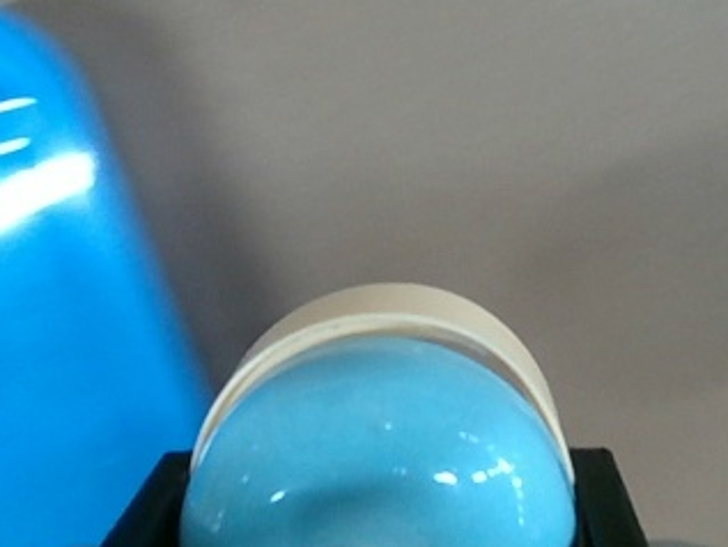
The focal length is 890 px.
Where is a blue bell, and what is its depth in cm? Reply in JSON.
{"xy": [382, 504], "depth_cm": 11.4}
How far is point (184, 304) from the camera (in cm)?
25.1
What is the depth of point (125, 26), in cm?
24.4
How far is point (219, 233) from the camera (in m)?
0.249
